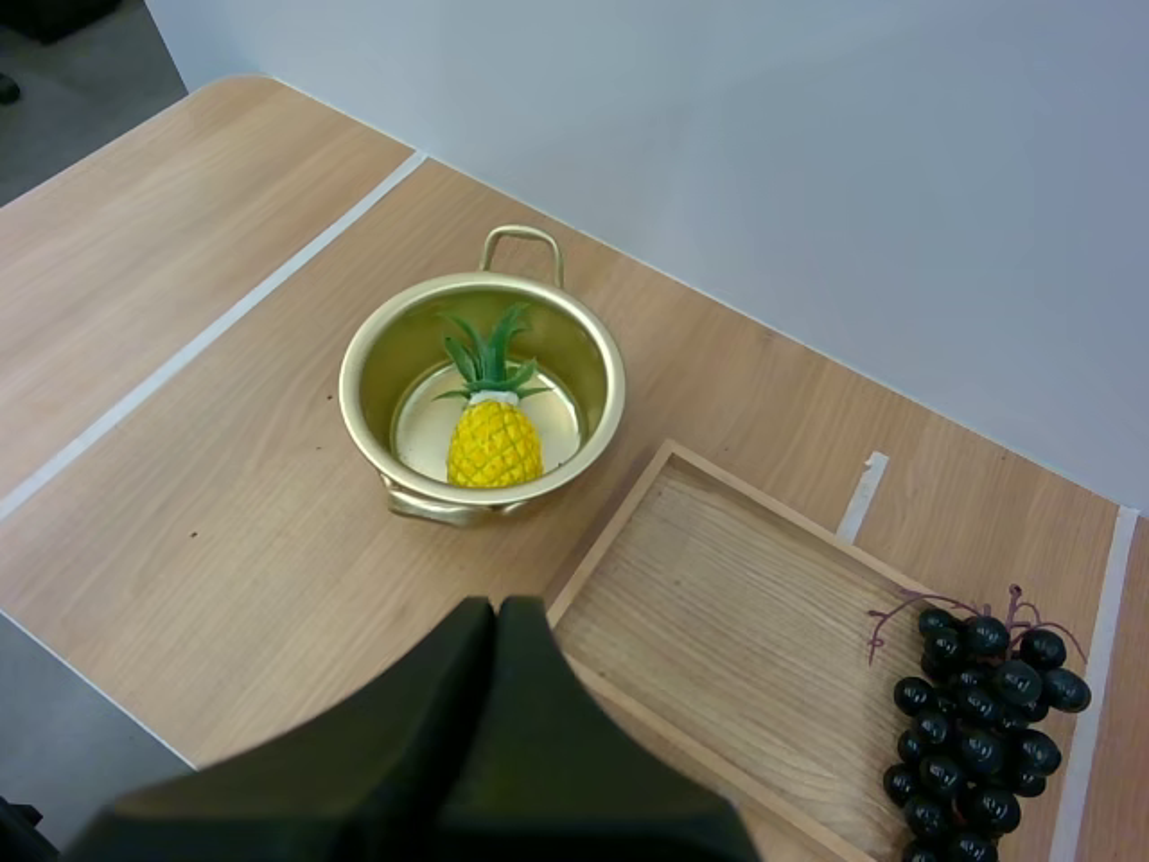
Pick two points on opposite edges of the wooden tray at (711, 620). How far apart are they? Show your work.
Real size ≈ 20.1 cm
Opposite edges: (580, 564), (895, 753)
Size in pixels = sqrt((895 - 580)^2 + (753 - 564)^2) = 367 px
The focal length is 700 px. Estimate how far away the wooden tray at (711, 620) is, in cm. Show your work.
Distance = focal length * real size / size in pixels = 700 * 20.1 / 367 = 38.3 cm
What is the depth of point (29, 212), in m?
0.537
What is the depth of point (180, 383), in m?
0.471
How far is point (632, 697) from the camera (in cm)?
38.3
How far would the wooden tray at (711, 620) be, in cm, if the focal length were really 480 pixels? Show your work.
Distance = focal length * real size / size in pixels = 480 * 20.1 / 367 = 26.3 cm
